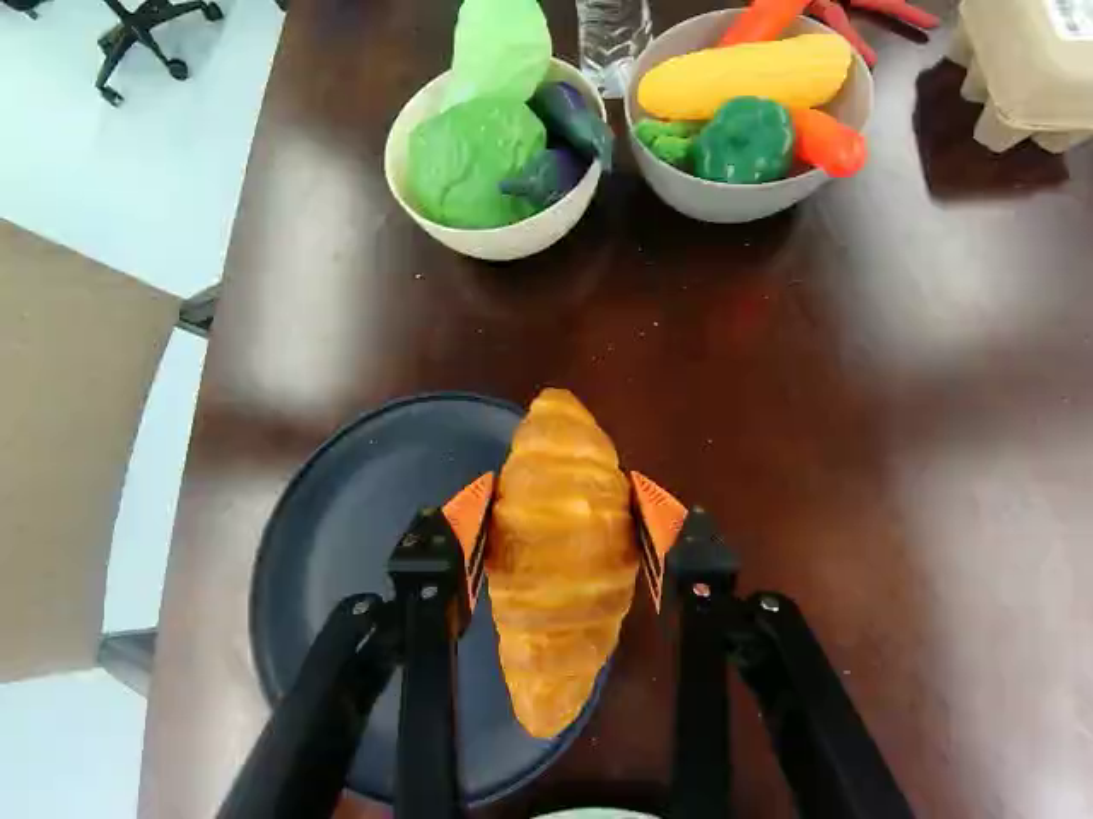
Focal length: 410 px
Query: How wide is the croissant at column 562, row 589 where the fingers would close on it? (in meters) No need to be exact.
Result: 0.06 meters.
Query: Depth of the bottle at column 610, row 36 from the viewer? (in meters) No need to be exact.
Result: 0.36 meters.
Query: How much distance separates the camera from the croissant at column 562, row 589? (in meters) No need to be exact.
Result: 0.15 meters.
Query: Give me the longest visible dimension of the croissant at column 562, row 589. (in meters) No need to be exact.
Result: 0.14 meters.
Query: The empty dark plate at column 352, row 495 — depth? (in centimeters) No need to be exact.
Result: 30 centimeters.
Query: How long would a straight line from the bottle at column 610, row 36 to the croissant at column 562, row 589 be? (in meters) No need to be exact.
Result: 0.47 meters.
